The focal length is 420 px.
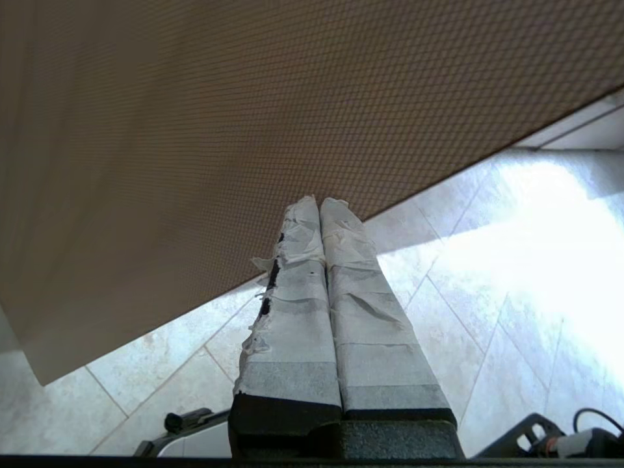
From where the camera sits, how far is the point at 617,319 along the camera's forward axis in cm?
226.1

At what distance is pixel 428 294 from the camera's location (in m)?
1.345

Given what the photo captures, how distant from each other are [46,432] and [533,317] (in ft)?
5.619

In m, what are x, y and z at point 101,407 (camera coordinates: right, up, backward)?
(-0.349, -0.288, -0.672)

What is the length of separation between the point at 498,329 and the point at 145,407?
1261 mm

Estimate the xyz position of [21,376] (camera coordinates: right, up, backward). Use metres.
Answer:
(-0.450, -0.221, -0.616)

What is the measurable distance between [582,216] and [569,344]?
102.3 cm

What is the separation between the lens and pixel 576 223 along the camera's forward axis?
244.5 centimetres

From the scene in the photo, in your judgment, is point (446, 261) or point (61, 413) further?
point (446, 261)

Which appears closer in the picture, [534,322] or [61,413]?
[61,413]

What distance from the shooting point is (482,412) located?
129.7cm

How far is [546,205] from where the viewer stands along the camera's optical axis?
89.60 inches

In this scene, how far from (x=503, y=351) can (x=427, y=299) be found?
0.406 metres

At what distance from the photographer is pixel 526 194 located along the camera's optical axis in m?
2.186

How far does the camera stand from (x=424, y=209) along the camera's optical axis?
152.1 cm

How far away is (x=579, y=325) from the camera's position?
6.496ft

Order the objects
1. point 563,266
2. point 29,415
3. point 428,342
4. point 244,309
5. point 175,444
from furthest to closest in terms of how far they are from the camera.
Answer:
1. point 563,266
2. point 428,342
3. point 244,309
4. point 29,415
5. point 175,444

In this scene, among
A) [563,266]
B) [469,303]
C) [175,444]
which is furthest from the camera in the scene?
[563,266]

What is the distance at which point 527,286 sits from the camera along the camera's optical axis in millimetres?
1809

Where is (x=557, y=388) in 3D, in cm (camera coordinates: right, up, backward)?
(92.4, -58.4, -164.3)

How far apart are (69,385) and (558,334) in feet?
6.071

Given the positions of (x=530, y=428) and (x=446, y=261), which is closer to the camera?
(x=530, y=428)

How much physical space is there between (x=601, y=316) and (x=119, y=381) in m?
2.283
